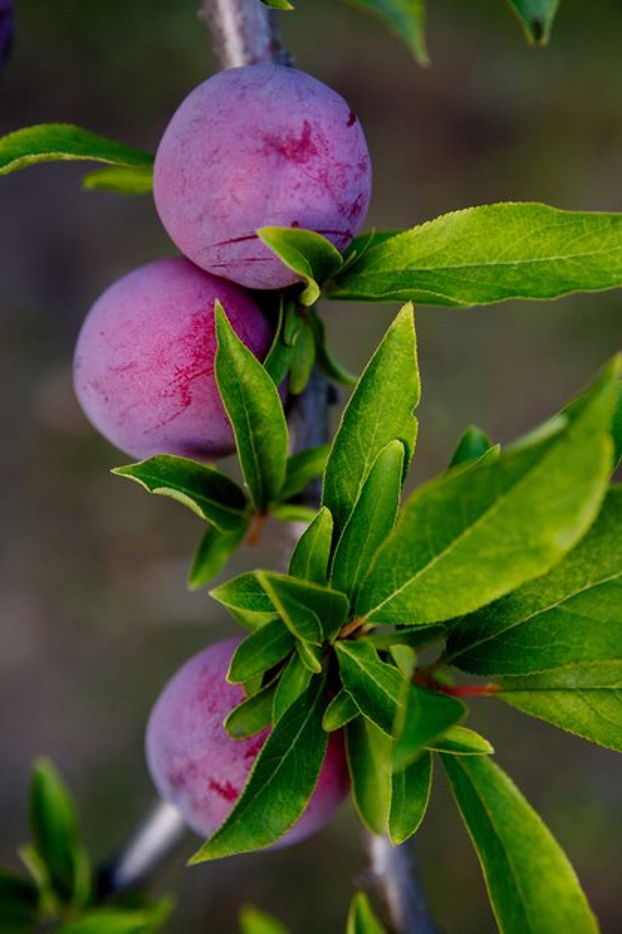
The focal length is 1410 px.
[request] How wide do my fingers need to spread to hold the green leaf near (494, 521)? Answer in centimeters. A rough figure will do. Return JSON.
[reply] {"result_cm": 2}
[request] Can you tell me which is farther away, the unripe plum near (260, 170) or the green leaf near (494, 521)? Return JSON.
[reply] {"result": "unripe plum"}
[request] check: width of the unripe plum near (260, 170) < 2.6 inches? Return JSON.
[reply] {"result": true}
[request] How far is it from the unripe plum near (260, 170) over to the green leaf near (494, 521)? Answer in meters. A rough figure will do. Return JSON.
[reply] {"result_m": 0.09}
